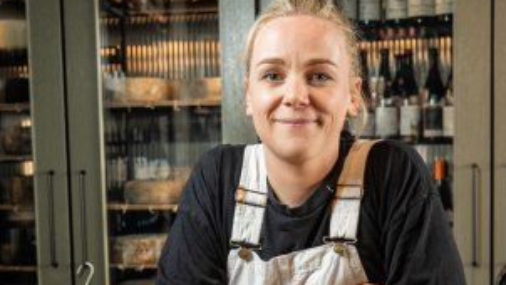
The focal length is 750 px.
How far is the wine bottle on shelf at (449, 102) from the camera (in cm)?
278.7
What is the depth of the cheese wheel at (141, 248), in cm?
292.2
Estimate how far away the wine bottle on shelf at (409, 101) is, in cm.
291.6
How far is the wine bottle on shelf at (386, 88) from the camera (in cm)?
294.2
